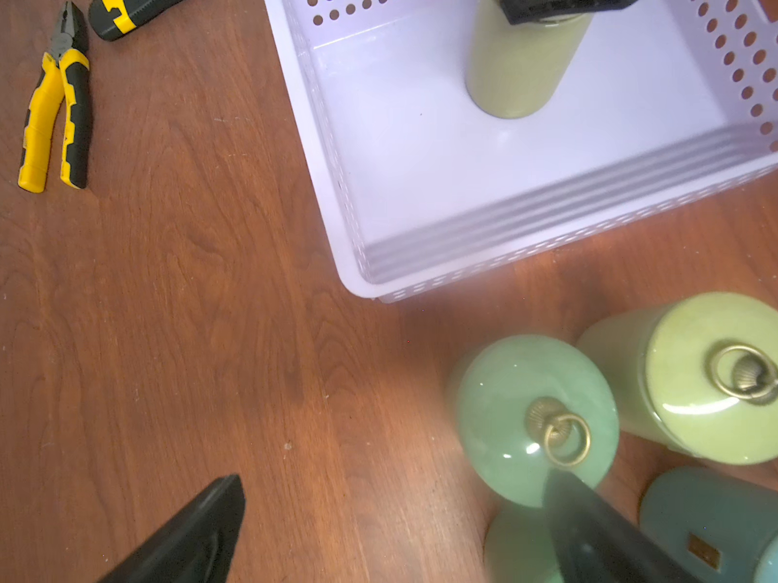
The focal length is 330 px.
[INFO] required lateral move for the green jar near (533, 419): right
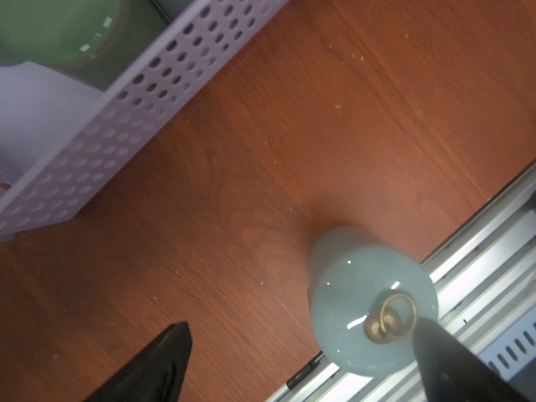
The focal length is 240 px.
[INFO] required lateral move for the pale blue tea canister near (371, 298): right
